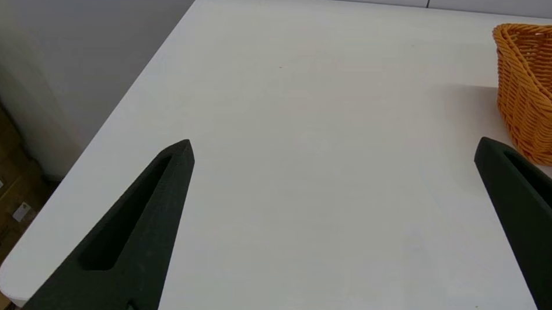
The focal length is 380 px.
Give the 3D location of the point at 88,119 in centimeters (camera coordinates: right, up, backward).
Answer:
(-45.1, 8.6, -95.8)

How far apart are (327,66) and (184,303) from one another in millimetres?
364

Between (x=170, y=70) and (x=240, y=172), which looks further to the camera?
(x=170, y=70)

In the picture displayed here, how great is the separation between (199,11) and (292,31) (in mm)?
160

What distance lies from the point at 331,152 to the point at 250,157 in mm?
86

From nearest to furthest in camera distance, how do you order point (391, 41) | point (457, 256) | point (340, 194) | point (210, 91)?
point (457, 256) → point (340, 194) → point (210, 91) → point (391, 41)

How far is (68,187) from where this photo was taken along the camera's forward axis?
36.3cm

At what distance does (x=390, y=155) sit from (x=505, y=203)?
0.30m

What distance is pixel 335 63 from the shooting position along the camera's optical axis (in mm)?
529

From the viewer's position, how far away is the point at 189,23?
60.7 cm

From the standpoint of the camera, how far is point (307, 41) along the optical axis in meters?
0.57

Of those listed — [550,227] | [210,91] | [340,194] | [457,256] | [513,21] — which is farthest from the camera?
[513,21]

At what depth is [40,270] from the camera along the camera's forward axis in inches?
11.91

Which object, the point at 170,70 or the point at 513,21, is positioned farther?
the point at 513,21

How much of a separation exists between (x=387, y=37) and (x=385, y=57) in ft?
0.23

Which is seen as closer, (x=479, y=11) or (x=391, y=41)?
(x=391, y=41)

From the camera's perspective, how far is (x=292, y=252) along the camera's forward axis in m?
0.31

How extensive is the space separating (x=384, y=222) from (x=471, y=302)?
0.10 meters

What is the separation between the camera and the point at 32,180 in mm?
1087

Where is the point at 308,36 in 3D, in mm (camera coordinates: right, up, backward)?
(51, 183, -583)

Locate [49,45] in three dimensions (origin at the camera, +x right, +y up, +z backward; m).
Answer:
(-0.464, 0.227, -0.828)

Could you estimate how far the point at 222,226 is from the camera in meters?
0.33

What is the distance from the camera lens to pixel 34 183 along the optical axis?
43.22 inches
